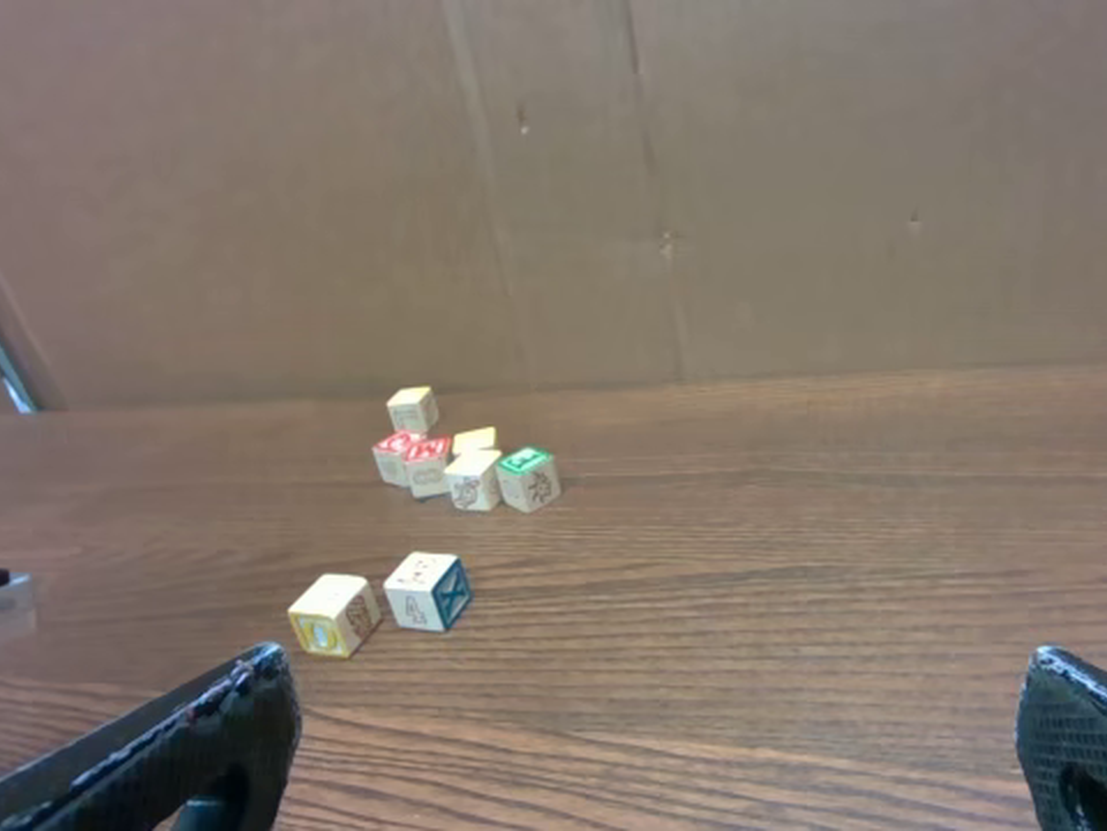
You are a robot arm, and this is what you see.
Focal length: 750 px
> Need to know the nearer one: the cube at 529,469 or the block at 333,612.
block
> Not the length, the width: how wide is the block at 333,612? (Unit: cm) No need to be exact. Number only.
5
